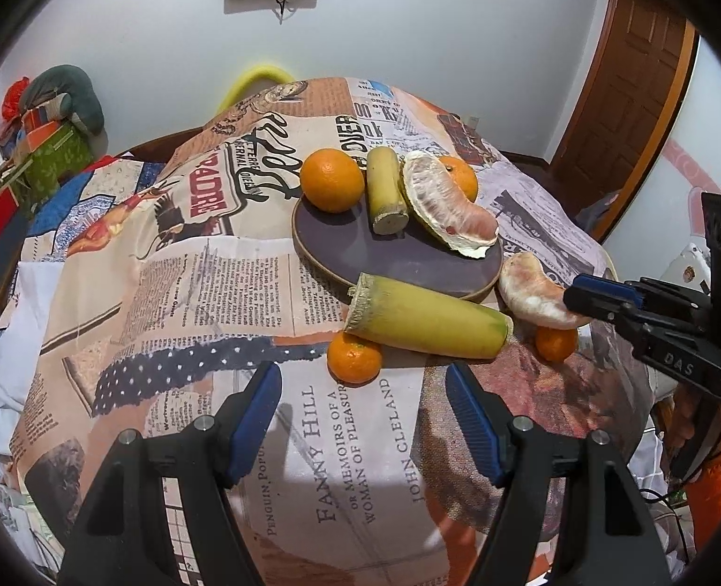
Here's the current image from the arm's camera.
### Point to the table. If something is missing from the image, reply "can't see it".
(355, 480)

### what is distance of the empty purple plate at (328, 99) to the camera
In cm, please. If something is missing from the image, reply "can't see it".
can't see it

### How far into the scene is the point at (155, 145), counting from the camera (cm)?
61.7

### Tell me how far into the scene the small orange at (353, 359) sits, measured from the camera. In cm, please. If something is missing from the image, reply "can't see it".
16.0

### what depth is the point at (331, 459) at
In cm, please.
13.5

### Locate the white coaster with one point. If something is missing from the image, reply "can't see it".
can't see it

